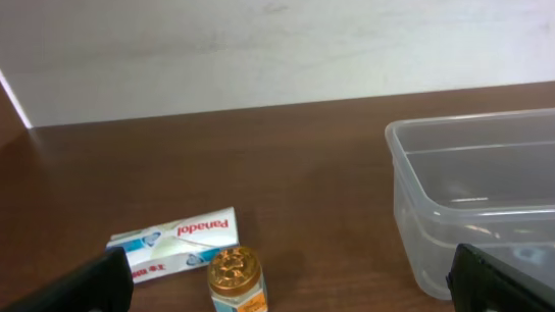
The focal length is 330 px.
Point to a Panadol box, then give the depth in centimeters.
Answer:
(175, 245), 30.6 centimeters

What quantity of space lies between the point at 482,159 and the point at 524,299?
28.3 centimetres

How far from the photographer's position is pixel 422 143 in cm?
29.8

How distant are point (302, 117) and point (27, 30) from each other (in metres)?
0.505

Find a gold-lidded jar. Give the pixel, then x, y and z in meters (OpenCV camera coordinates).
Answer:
[237, 286], at (-0.028, 0.091, 0.237)

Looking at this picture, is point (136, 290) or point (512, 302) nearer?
point (512, 302)

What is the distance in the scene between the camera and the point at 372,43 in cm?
56.3

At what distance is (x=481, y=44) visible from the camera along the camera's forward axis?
0.551m

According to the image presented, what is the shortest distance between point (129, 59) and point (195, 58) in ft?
0.396

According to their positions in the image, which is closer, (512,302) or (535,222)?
(512,302)

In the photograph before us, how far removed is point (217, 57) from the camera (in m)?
0.592

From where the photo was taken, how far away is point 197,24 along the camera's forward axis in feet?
1.854

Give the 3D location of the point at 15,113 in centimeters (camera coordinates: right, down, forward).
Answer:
(-51.2, -8.3, 66.8)

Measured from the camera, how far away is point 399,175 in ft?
0.856

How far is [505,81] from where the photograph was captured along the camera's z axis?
58.2cm

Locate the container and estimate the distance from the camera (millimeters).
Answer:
(497, 126), 288 millimeters

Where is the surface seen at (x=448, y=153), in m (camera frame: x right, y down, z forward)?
(0.160, -0.002, 0.301)

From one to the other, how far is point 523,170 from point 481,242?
0.157 m

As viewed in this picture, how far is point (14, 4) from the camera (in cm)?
56.9

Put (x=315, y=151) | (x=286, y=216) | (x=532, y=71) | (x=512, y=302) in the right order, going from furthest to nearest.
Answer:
(x=532, y=71), (x=315, y=151), (x=286, y=216), (x=512, y=302)
